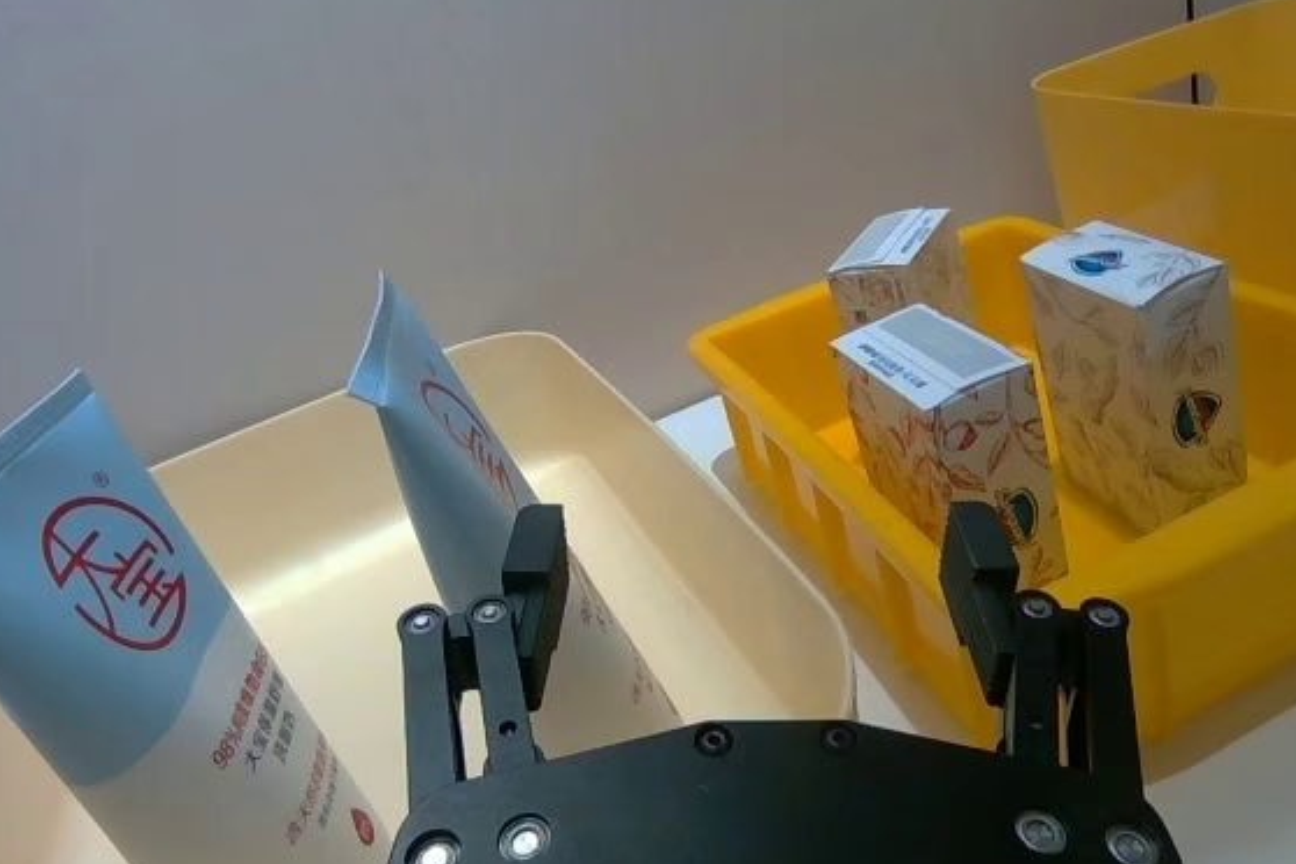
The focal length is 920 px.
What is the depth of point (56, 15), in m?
0.362
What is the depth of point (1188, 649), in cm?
24.1
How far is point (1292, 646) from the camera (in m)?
0.262
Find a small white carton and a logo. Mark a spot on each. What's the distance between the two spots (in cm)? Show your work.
Small white carton: at (1132, 312), depth ≈ 27.3 cm
Logo: at (110, 556), depth ≈ 20.1 cm
Difference across the image ≈ 26.5 cm
Depth difference = 27.3 - 20.1 = 7.2 cm
Distance = √(difference across the image² + depth difference²) = √(26.5² + 7.2²) = 27.5 cm
